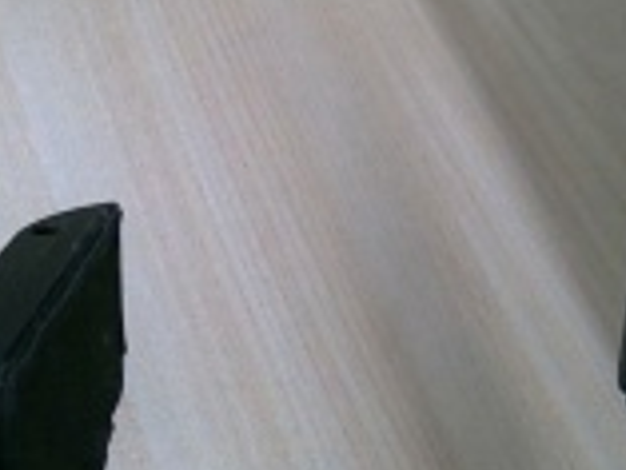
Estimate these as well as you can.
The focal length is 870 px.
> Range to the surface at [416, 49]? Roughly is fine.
The surface at [416, 49] has a depth from the camera of 194 millimeters.
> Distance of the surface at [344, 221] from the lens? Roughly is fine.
In camera coordinates, the surface at [344, 221] has a depth of 189 millimeters.
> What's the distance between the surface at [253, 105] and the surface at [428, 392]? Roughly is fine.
The distance separating the surface at [253, 105] and the surface at [428, 392] is roughly 74 millimeters.
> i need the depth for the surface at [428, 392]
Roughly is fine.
The depth of the surface at [428, 392] is 180 millimeters.
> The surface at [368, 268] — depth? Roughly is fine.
The camera sees the surface at [368, 268] at a depth of 186 millimeters.
